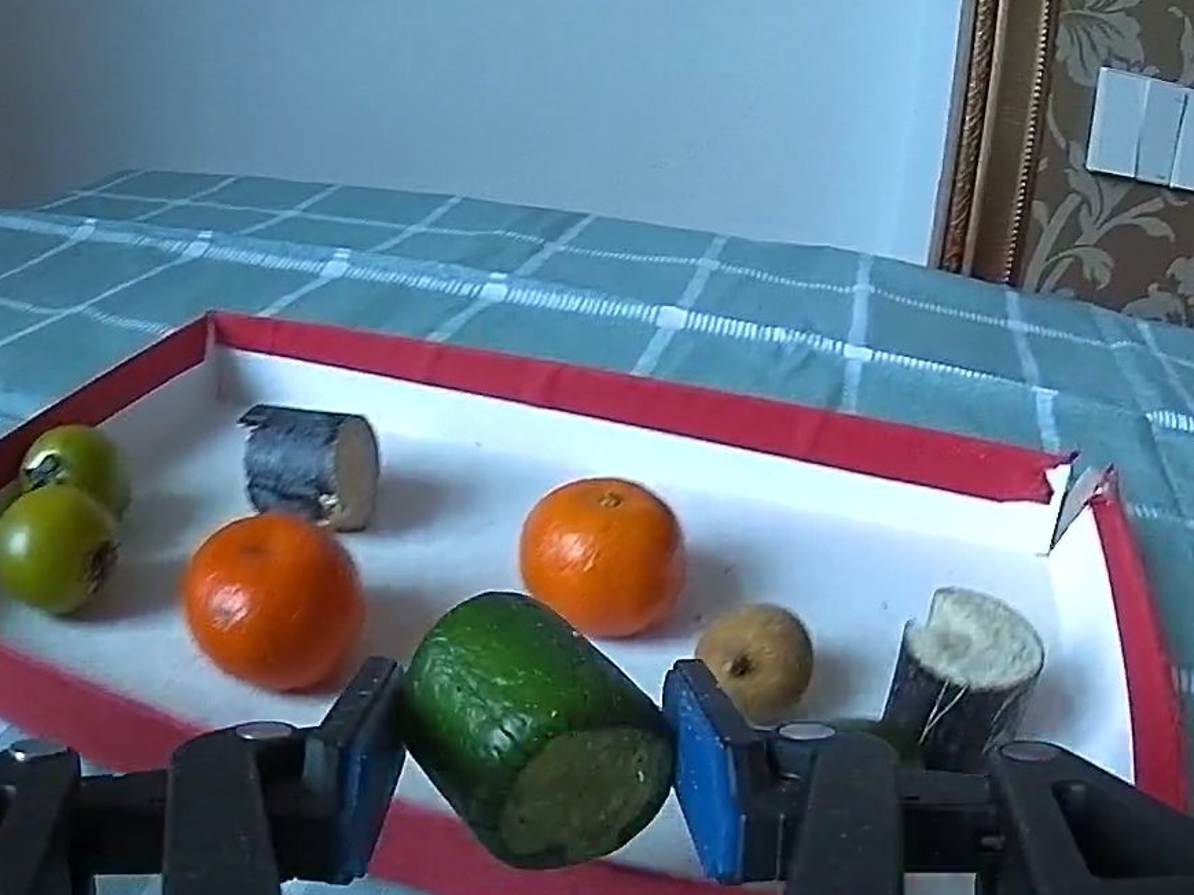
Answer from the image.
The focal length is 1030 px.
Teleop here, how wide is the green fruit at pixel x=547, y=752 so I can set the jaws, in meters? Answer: About 0.027 meters.
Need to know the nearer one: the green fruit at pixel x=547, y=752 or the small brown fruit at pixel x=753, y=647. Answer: The green fruit.
